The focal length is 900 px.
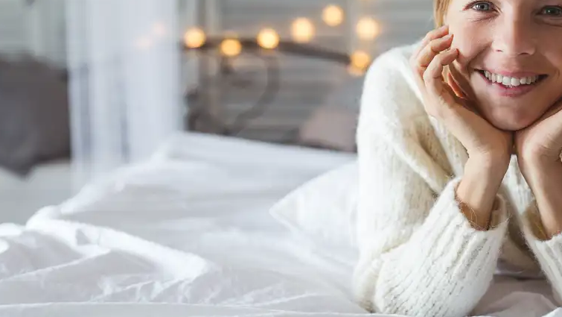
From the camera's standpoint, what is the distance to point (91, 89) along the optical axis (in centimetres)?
247

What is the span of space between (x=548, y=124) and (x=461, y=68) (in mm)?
120

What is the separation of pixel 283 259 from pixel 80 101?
131cm

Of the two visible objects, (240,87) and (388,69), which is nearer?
(388,69)

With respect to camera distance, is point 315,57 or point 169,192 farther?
point 315,57

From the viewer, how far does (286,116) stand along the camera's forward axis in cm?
411

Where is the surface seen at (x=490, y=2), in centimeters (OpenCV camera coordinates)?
(24, -18, 103)

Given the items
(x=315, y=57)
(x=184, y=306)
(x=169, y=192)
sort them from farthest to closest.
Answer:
(x=315, y=57) → (x=169, y=192) → (x=184, y=306)

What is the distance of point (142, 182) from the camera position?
1.99m

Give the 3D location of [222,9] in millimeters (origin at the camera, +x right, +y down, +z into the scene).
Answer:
(-268, -678, 4102)

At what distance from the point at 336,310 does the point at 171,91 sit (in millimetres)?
1719

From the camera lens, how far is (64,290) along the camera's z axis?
1110mm

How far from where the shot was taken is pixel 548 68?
1025mm

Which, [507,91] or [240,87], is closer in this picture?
[507,91]

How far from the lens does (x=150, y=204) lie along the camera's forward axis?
1763mm

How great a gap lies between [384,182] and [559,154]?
220 mm

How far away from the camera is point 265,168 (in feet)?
7.41

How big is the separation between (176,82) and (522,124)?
1826mm

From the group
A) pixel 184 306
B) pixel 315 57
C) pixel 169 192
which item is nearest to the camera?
pixel 184 306

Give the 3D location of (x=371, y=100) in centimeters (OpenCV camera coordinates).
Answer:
(13, -8, 125)

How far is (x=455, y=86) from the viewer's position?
1096 millimetres

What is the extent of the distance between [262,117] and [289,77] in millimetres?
225

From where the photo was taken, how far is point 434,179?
1155 millimetres
